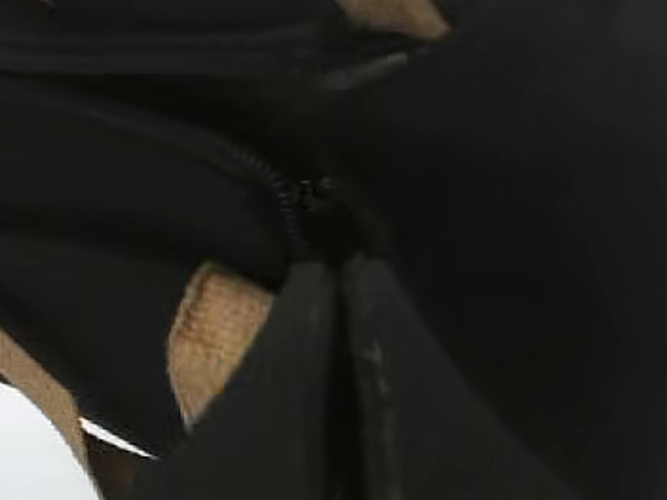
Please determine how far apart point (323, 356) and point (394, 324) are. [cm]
1.0
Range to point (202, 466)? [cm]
7.8
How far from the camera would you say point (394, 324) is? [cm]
10.1
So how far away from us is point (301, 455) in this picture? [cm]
7.9
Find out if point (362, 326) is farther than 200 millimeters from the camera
Nope.
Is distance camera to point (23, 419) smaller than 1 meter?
Yep.
